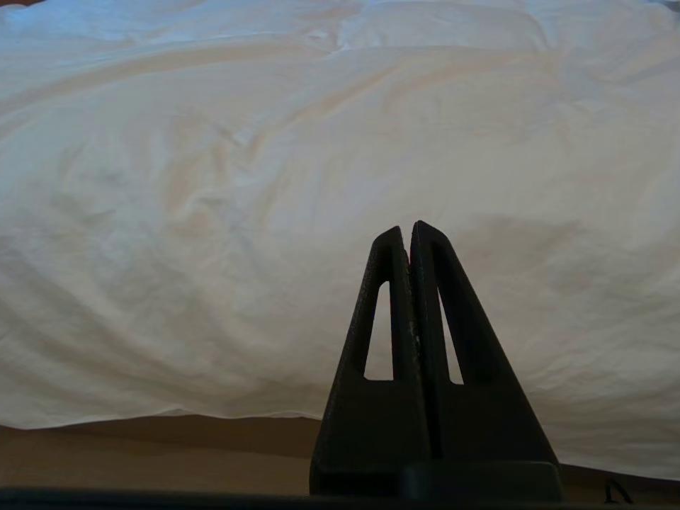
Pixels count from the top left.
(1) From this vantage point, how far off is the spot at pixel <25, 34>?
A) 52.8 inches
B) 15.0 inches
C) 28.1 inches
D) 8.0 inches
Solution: C
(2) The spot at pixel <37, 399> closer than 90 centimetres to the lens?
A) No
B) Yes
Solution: B
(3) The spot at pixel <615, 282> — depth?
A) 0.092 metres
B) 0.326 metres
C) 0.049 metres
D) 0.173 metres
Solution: B
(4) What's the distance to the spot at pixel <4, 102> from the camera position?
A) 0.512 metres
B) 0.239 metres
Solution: A
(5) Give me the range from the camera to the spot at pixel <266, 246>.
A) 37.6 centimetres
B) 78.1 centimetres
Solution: A
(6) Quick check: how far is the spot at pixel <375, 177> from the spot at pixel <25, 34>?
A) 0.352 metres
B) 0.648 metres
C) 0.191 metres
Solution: B
